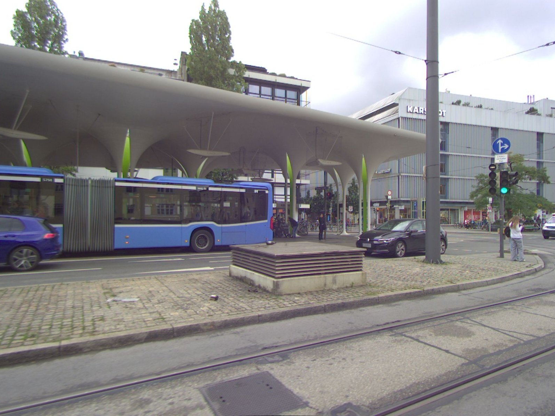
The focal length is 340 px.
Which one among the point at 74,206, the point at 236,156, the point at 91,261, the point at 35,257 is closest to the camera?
the point at 35,257

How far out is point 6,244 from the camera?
341 inches

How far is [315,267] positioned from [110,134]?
1554 cm

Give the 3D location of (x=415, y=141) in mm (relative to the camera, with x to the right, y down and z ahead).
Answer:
(9237, -4273, 22874)

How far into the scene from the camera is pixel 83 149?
106ft

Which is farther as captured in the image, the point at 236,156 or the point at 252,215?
the point at 236,156

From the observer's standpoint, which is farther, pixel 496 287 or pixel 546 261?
pixel 546 261

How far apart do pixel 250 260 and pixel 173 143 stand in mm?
18751

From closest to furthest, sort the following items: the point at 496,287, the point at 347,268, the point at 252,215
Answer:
the point at 347,268
the point at 496,287
the point at 252,215

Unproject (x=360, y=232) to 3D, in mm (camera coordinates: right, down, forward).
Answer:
(6430, 1856, 26312)

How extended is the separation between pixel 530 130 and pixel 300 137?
63205 millimetres

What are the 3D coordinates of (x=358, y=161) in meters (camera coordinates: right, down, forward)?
(5.94, -3.32, 25.01)

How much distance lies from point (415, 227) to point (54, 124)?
818 inches

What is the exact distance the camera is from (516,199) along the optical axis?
133ft

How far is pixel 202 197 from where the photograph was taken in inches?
660

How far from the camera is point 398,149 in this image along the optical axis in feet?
82.9

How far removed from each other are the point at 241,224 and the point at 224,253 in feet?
8.63

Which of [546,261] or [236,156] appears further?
[236,156]

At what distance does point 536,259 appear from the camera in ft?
37.0

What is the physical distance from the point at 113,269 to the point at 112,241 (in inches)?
186

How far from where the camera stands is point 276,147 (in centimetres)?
2535

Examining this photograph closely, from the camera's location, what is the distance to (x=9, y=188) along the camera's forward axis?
42.9ft

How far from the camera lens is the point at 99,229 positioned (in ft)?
41.3
